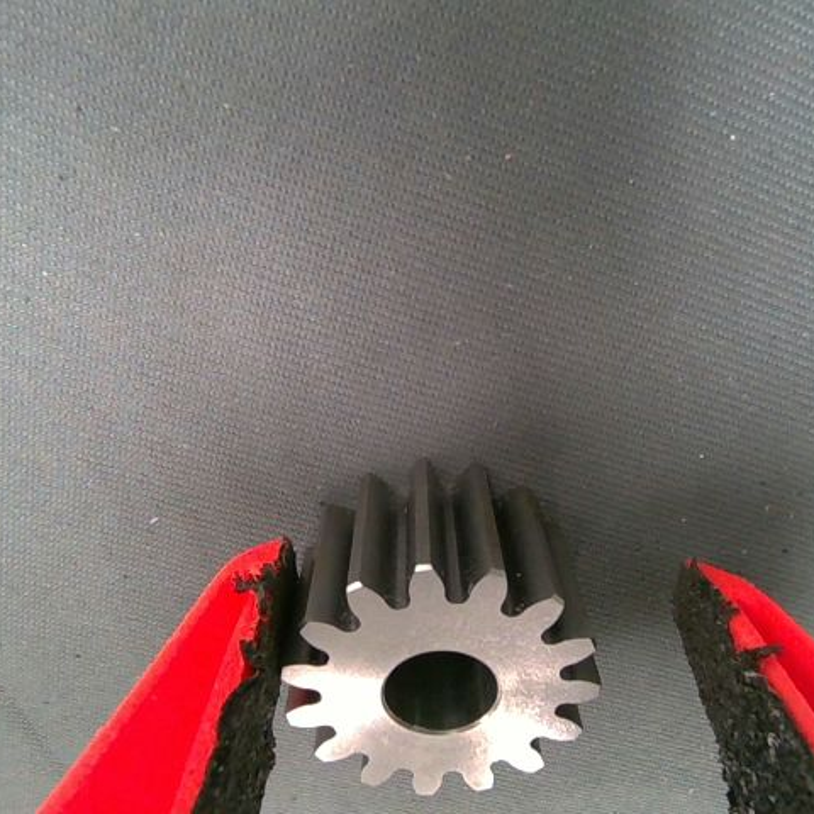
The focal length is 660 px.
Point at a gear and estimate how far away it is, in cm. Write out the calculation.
Pixel: (467, 677)
Edge pixels: (412, 487), (454, 770)
Span in pixels = √((454 - 412)² + (770 - 487)²) = 286 px
Actual span ≈ 4.0 cm
Depth = focal length · actual span / span in pixels = 660 · 4.0 / 286 = 9.2 cm
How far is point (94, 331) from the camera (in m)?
0.088
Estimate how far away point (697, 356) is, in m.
0.092
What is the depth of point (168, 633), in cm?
11.3
